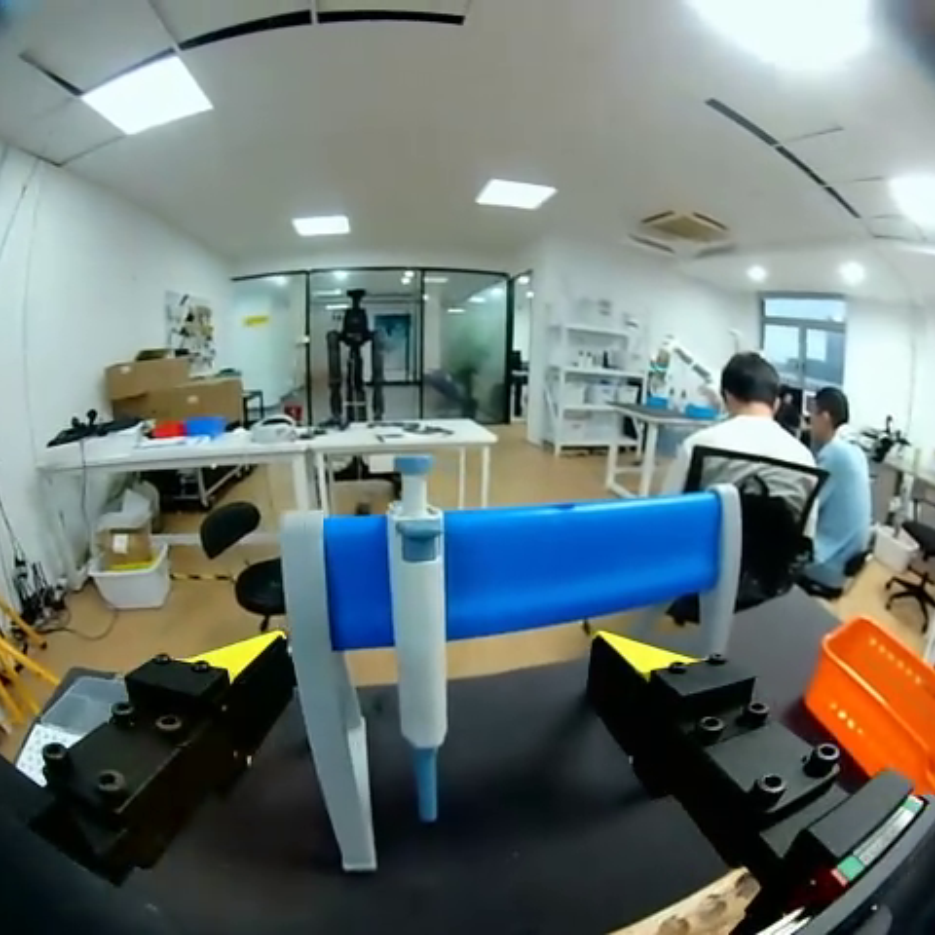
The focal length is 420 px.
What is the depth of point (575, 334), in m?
4.297
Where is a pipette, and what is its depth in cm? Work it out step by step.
Location: (419, 585)
Edge pixels: (393, 638), (444, 637)
Apparent size = √((444 - 393)² + (638 - 637)²) = 51 px
Actual size ≈ 2.3 cm
Depth = focal length × actual size / apparent size = 420 × 2.3 / 51 = 18.9 cm
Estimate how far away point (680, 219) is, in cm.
274.6
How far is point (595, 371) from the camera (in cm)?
423.5
